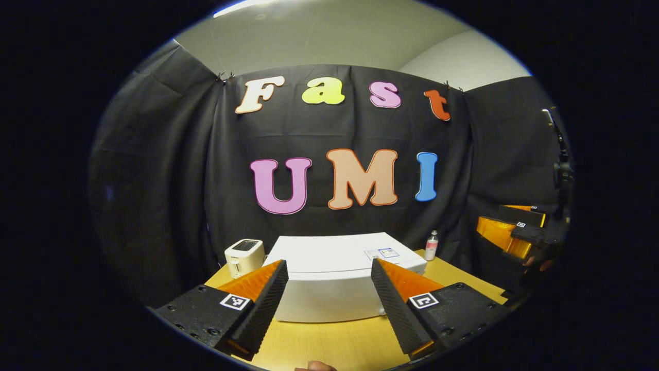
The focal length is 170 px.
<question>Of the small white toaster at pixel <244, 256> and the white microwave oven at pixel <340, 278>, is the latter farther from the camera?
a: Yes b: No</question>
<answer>b: No</answer>
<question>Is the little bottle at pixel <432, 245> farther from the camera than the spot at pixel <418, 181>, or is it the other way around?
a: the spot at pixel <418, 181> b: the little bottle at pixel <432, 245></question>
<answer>a: the spot at pixel <418, 181></answer>
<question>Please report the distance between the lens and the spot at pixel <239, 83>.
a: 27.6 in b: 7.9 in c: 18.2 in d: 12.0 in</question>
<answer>a: 27.6 in</answer>
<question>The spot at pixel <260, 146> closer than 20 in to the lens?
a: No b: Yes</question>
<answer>a: No</answer>
